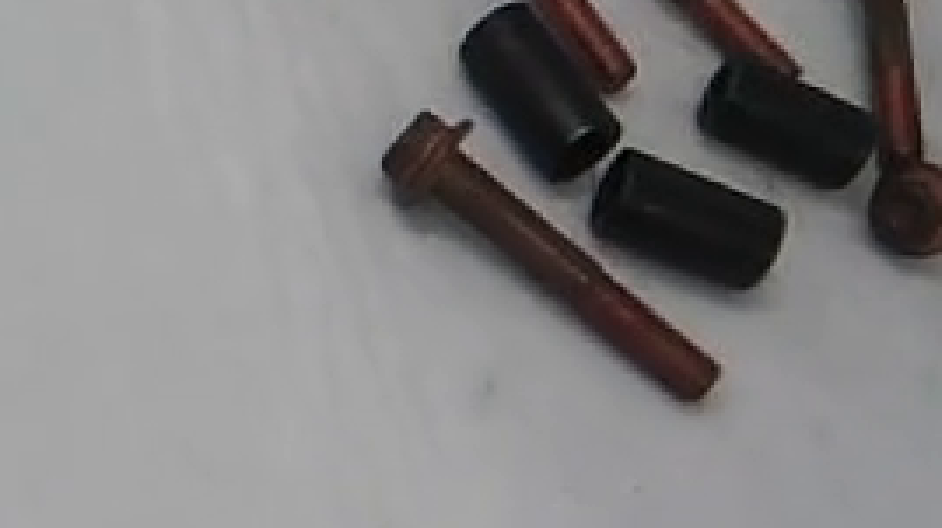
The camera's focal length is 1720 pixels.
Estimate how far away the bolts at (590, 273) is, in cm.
33.3
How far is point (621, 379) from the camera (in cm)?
33.6
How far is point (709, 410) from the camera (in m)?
0.337
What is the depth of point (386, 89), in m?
0.367
